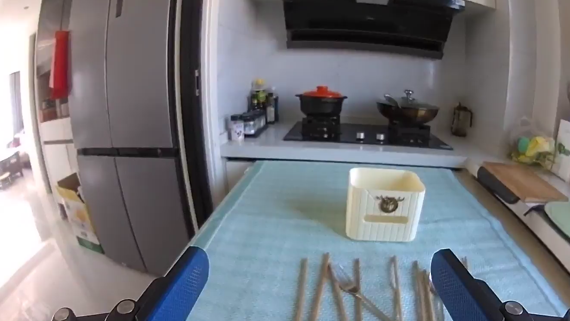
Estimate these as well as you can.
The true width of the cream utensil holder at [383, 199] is 6.3 in.
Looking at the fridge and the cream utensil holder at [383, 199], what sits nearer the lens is the cream utensil holder.
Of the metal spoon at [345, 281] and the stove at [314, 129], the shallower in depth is the metal spoon.
